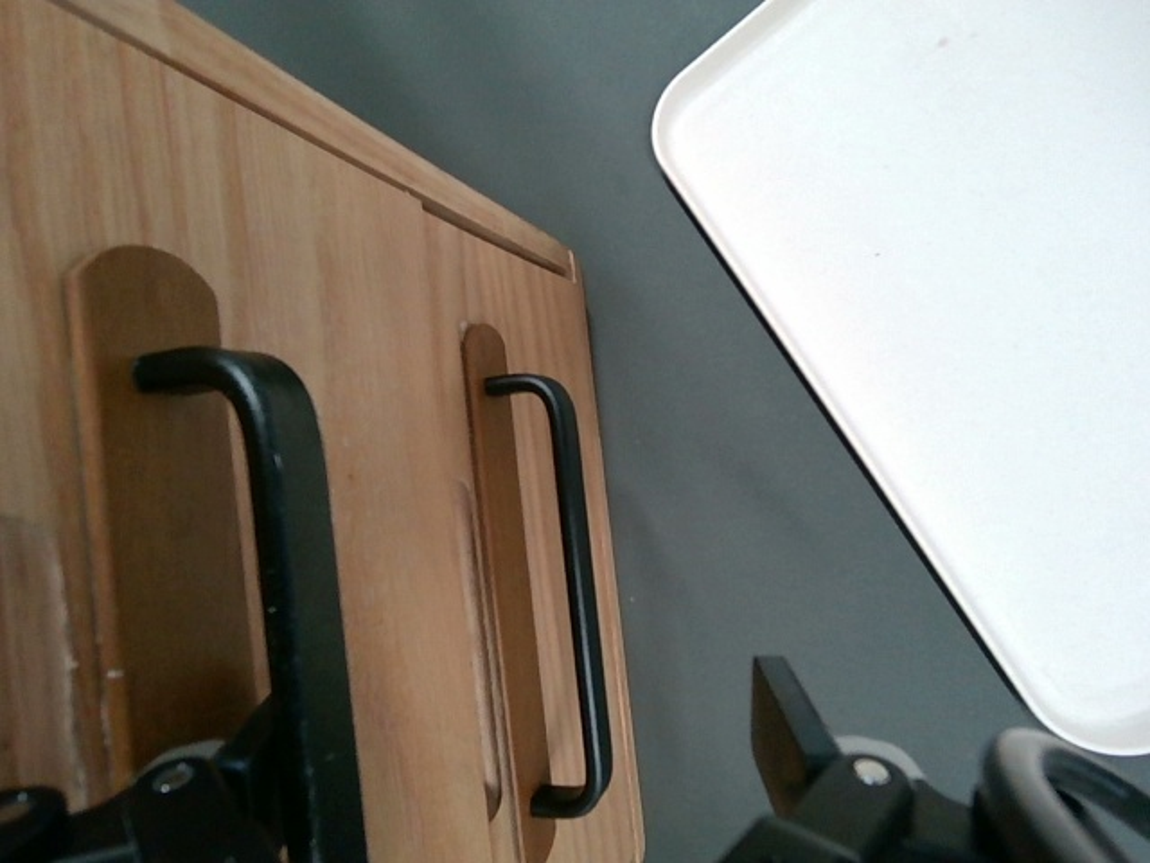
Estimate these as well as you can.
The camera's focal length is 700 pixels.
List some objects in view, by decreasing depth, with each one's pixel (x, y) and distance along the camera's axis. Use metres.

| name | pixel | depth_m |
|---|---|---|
| white tray | [938, 209] | 0.329 |
| wooden cabinet | [322, 245] | 0.188 |

